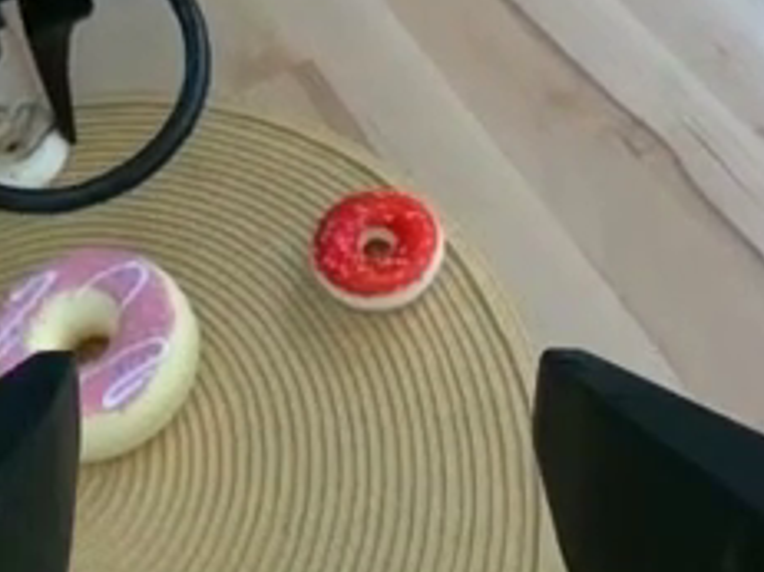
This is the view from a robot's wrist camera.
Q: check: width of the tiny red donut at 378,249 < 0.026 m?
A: no
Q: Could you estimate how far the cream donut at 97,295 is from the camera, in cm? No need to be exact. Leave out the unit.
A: 40
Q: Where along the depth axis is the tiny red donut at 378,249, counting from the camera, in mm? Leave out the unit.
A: 410
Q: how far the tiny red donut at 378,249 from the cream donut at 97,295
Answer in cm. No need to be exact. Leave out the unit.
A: 11
